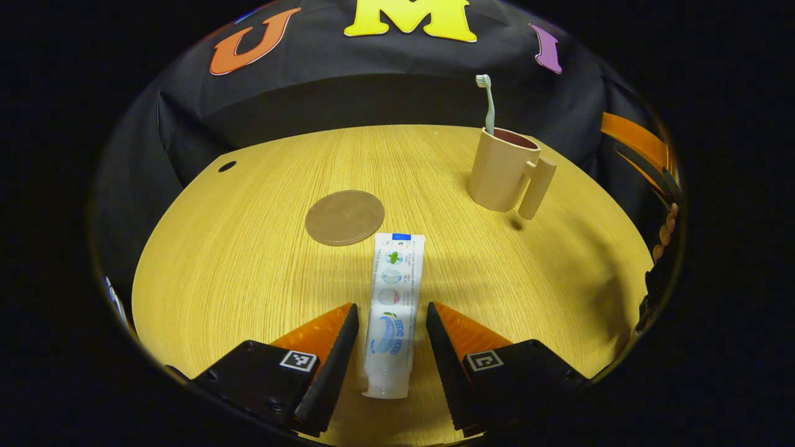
1. Give the depth of the table near (248, 273) relative to the camera. No need to be exact.
16 cm
2. need width of the round brown coaster near (345, 217)
No need to be exact.
10 cm
3. What's the spatial distance between the cup near (500, 177) and the round brown coaster near (345, 217)? No need to be exact.
18 cm
4. Is the toothpaste near (394, 310) nearer to the camera than the toothbrush near (490, 121), or the other way round?
the toothpaste
